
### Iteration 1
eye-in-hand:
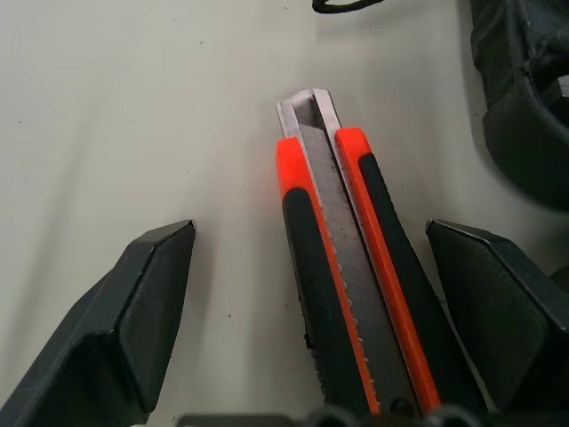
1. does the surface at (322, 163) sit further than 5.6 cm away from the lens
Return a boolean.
true

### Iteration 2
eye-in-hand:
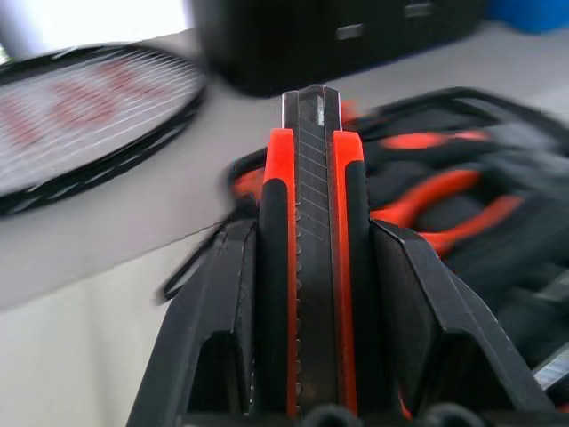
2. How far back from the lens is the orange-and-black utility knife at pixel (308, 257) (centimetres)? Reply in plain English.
The estimated depth of the orange-and-black utility knife at pixel (308, 257) from the camera is 8.4 cm.

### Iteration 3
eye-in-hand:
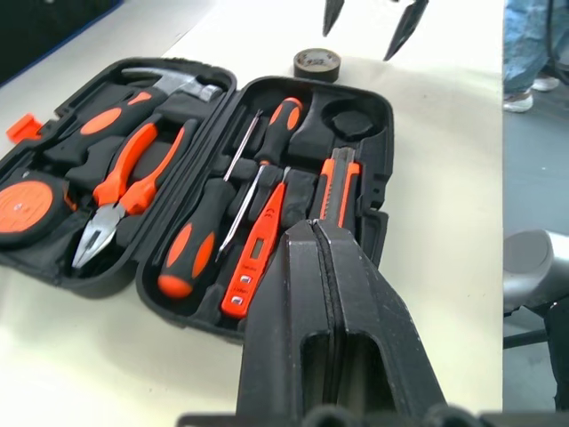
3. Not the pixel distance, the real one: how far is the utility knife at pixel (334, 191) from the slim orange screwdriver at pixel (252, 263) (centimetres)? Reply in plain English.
The direct distance between the utility knife at pixel (334, 191) and the slim orange screwdriver at pixel (252, 263) works out to 8.4 cm.
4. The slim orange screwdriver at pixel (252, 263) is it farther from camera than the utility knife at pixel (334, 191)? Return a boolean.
false
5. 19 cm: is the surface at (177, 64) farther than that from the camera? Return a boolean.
true
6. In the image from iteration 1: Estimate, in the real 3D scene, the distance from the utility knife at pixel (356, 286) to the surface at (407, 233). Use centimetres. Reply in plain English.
Going straight from the utility knife at pixel (356, 286) to the surface at (407, 233) covers 3.0 cm.
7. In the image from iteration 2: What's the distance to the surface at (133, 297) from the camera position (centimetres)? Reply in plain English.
Measured from the camera, the surface at (133, 297) is 21.0 cm away.
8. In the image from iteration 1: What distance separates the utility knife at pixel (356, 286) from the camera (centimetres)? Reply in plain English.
The distance from the camera to the utility knife at pixel (356, 286) is 8.3 cm.
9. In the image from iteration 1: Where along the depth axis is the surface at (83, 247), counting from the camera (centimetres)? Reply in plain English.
The range from the camera to the surface at (83, 247) is 10.6 cm.
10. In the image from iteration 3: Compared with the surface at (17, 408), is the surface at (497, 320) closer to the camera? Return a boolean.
false
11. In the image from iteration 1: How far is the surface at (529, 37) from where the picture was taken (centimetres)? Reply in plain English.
By my estimate, the surface at (529, 37) is 9.5 cm from the camera.
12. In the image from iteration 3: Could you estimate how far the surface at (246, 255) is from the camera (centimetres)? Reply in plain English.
Relative to the camera, the surface at (246, 255) sits at a depth of 23.4 cm.
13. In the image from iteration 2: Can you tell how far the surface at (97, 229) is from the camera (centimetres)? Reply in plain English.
Seen from the camera, the surface at (97, 229) lies at a depth of 25.0 cm.
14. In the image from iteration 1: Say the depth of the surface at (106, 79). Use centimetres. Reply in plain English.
Measured from the camera, the surface at (106, 79) is 13.0 cm away.
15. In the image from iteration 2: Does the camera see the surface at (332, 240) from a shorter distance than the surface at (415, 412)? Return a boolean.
false
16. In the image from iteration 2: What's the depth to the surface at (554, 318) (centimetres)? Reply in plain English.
The surface at (554, 318) has a depth from the camera of 17.1 cm.
